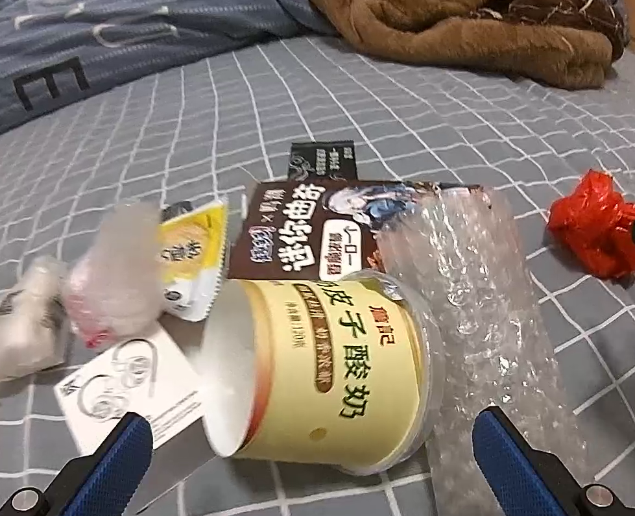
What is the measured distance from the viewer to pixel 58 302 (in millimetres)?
224

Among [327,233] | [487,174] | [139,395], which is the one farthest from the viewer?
[487,174]

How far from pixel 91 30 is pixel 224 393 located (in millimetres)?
767

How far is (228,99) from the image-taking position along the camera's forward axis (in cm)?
52.4

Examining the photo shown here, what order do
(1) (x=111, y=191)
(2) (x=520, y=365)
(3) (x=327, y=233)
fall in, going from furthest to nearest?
1. (1) (x=111, y=191)
2. (3) (x=327, y=233)
3. (2) (x=520, y=365)

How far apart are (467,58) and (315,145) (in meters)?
0.351

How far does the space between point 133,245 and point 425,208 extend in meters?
0.133

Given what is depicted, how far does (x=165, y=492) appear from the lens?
161 mm

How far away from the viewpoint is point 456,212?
17.0 centimetres

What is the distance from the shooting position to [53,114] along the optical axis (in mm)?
634

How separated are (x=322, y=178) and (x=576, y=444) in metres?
0.267

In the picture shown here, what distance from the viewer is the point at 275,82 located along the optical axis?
0.551 metres

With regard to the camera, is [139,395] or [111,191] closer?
[139,395]

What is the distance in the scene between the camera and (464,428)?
5.54 inches

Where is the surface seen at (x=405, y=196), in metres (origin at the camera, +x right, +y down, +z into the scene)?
(0.053, -0.038, 0.237)

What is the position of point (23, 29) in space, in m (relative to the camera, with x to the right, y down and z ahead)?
(-0.577, -0.488, 0.540)

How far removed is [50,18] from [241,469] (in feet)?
2.828

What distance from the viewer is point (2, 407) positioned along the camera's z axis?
0.631ft

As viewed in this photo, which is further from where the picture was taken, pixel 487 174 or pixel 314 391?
pixel 487 174

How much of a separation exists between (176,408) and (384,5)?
677mm

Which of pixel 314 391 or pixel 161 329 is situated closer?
pixel 314 391

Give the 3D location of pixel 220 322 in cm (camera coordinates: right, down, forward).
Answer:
(-3.8, 2.5, 15.3)

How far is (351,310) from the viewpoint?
5.40 inches
